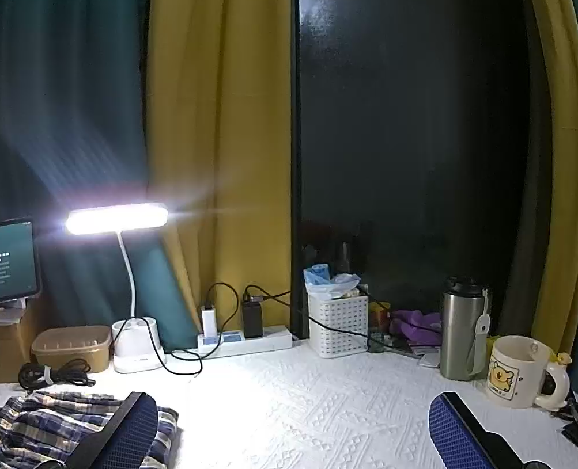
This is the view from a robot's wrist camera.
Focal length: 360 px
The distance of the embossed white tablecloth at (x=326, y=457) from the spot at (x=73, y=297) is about 0.578 m.
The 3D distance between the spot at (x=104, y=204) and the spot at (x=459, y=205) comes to 0.733 m.
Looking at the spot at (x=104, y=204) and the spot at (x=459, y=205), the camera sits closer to the spot at (x=104, y=204).
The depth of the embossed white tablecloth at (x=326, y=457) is 0.361 m.
